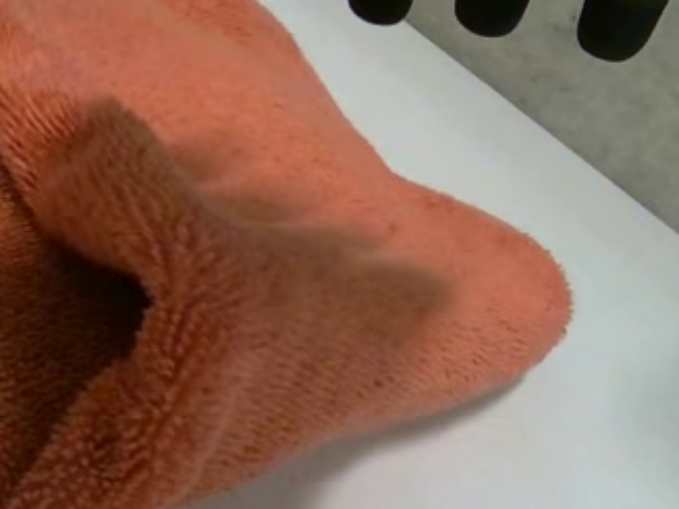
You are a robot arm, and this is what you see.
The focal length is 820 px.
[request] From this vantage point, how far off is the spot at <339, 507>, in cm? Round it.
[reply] 20cm
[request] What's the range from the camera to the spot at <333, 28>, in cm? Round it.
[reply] 53cm
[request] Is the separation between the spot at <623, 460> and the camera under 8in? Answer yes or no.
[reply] No
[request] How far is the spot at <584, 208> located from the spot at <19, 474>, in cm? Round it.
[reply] 46cm
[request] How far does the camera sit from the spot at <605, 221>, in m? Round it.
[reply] 0.55m
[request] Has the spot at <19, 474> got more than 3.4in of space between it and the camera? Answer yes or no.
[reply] Yes
